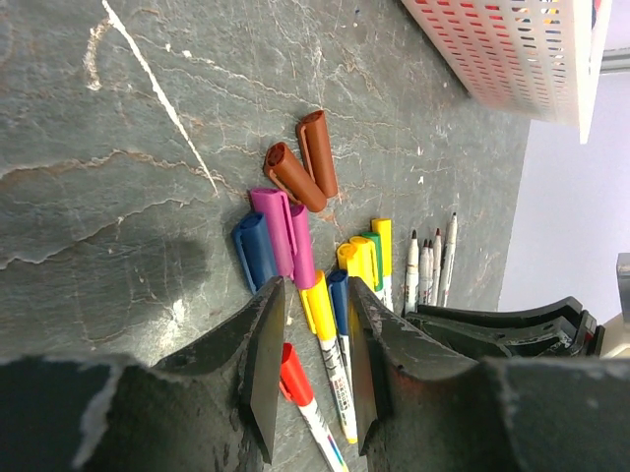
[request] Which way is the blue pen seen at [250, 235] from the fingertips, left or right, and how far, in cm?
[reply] Maybe 2.6 centimeters to the left.
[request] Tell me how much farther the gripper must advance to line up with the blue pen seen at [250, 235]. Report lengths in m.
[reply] Close to 0.017 meters.
